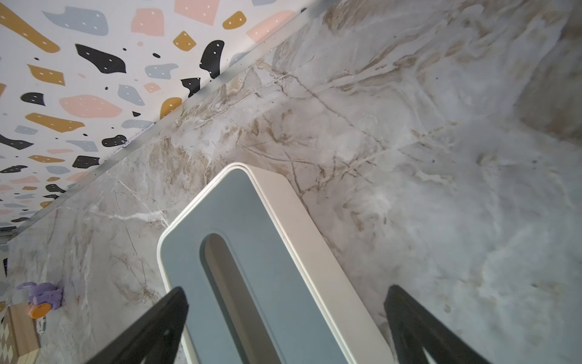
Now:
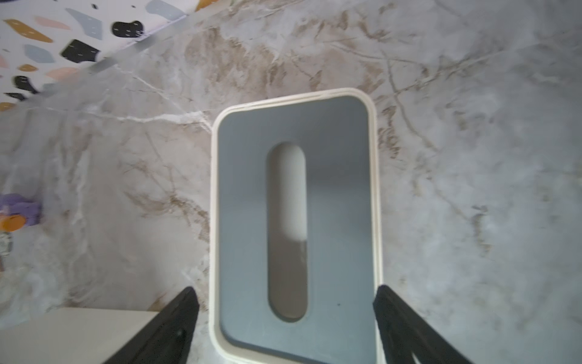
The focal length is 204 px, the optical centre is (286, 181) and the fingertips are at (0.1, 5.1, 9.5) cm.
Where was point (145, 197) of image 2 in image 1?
[127, 287]
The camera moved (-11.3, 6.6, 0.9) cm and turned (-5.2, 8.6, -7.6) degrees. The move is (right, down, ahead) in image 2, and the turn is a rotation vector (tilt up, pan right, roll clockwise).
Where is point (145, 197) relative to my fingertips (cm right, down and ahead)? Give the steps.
Same point in image 1: (127, 287)
Lens distortion: small
With the camera's turn undone = (127, 287) rotated by (5.2, -8.6, 7.6) degrees = (66, 252)
Parallax in x = 66 − 145 = -79 px
Pixels from centre = 66 − 286 = -220 px
Depth = (focal length × move right − pixels from centre × move ahead) / parallax = (204 × (-11.3) − (-220) × 0.9) / (-79) = (-2305.2 − (-198)) / (-79) = -2107.2 / (-79) = 26.7 cm
Right of the camera ≈ -18.5 cm
Down from the camera ≈ 1.9 cm
From the fingertips = (right, down, depth) − fingertips = (-18.5, 1.9, 26.7) − (0.1, 5.1, 9.5) = (-18.6, -3.2, 17.2) cm
Between the fingers? no
